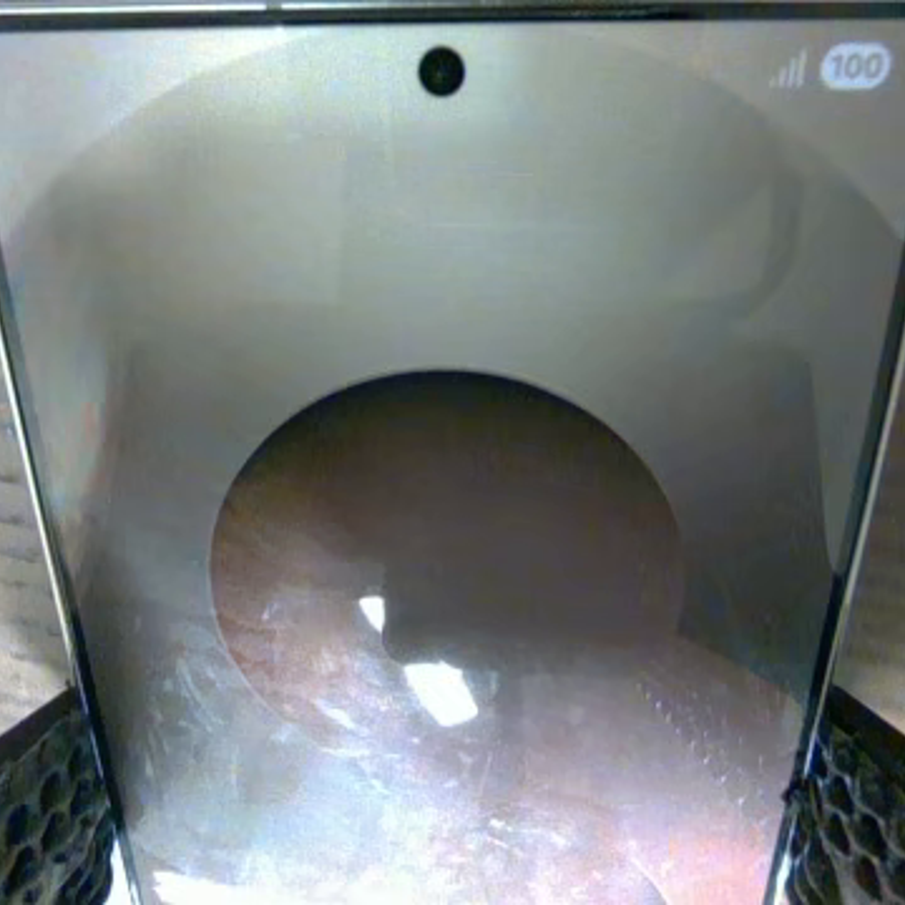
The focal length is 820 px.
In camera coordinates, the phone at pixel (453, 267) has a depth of 7.0 centimetres.
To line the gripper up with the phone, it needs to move 0.3 centimetres right.
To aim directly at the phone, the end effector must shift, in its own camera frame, up.
